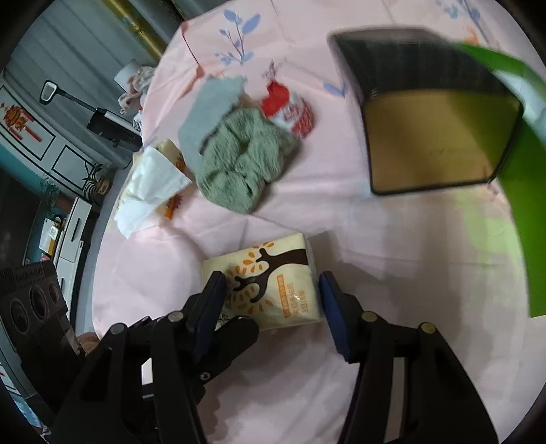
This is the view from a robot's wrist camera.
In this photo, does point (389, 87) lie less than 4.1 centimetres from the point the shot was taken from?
No
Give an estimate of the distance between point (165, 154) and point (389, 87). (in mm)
Approximately 281 millimetres.
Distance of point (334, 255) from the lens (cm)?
I'd say 14.6 centimetres.
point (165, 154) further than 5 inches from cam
Yes
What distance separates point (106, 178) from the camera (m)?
1.672 metres from the camera.
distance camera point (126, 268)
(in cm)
It's roughly 25.5 centimetres from the lens.
